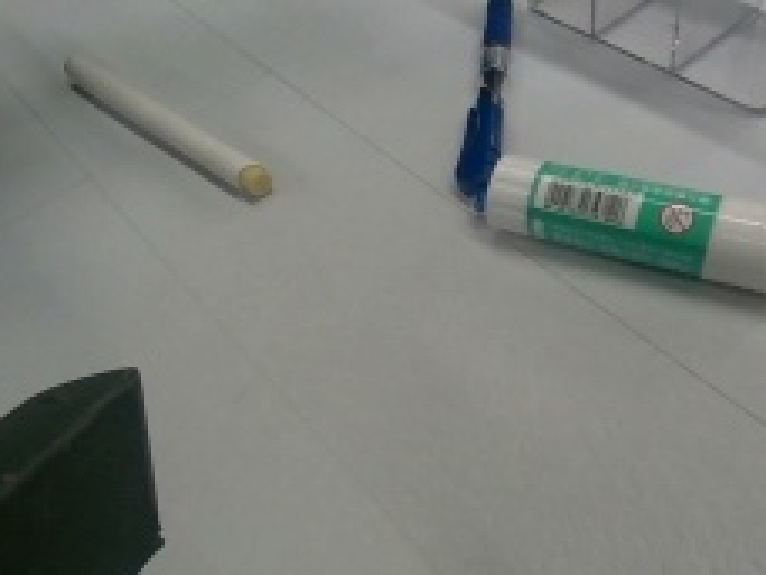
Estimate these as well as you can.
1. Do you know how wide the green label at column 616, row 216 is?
0.9 inches
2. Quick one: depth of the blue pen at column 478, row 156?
10.4 inches
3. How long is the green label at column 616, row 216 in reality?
2.1 inches
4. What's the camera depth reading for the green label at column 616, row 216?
8.7 inches
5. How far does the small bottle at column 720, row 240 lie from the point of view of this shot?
8.3 inches
